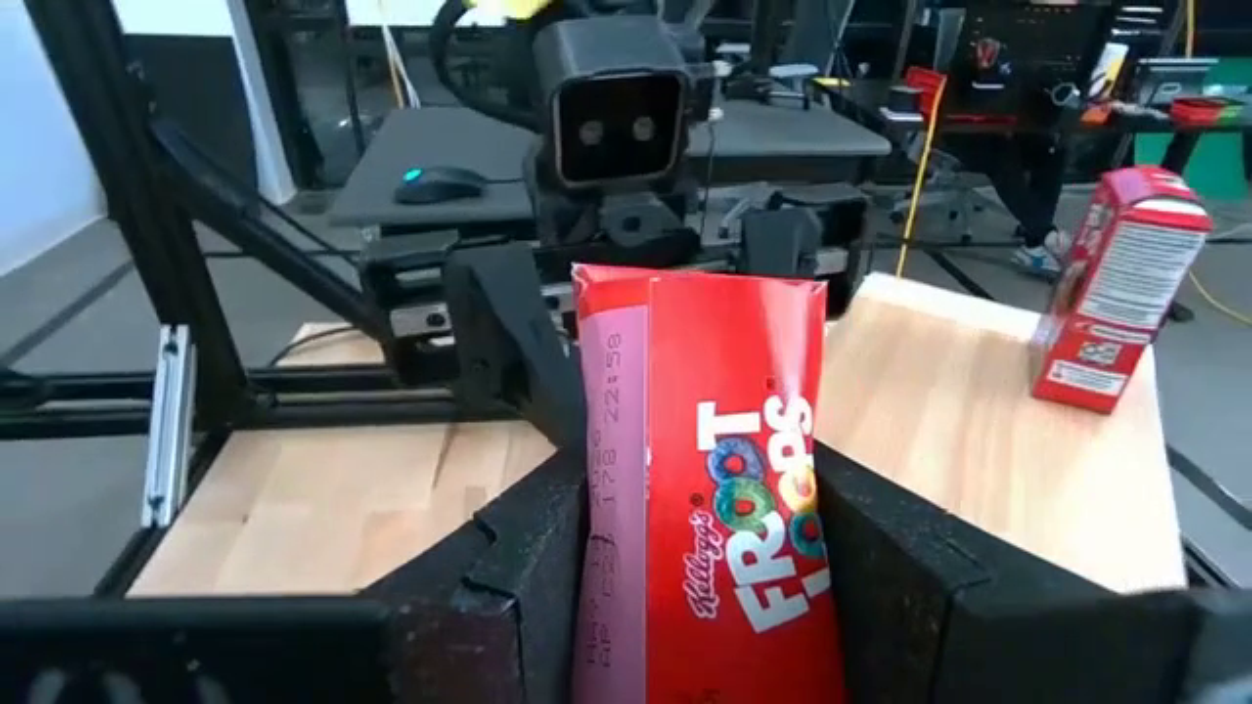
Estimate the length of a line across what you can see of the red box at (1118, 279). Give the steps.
Actual size ≈ 13.5 cm
Opposite edges: (1058, 400), (1172, 173)
Apparent size = √((1172 - 1058)² + (400 - 173)²) = 254 px
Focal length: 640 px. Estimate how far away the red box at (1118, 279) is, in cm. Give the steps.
Depth = focal length · actual size / apparent size = 640 · 13.5 / 254 = 34.0 cm
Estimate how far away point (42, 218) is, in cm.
265.4
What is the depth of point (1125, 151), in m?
3.56
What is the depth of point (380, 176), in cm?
95.5
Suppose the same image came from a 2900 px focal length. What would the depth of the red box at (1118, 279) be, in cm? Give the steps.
Depth = focal length · actual size / apparent size = 2900 · 13.5 / 254 = 154.1 cm
